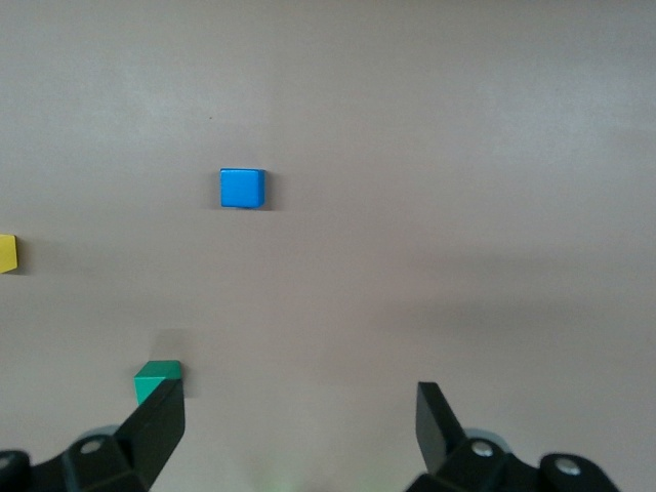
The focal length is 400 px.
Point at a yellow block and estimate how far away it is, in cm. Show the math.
Pixel: (7, 241)
Edge pixels: (8, 235), (8, 270)
Size in the image = 270 - 235 = 35 px
Real size ≈ 5.0 cm
Depth = focal length * real size / size in the image = 400 * 5.0 / 35 = 57.1 cm
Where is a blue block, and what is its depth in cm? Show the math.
Pixel: (242, 185)
Edge pixels: (220, 188), (264, 188)
Size in the image = 264 - 220 = 44 px
Real size ≈ 5.7 cm
Depth = focal length * real size / size in the image = 400 * 5.7 / 44 = 51.8 cm
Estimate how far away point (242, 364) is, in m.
0.62
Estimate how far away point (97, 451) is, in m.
0.10
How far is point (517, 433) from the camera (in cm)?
64.7
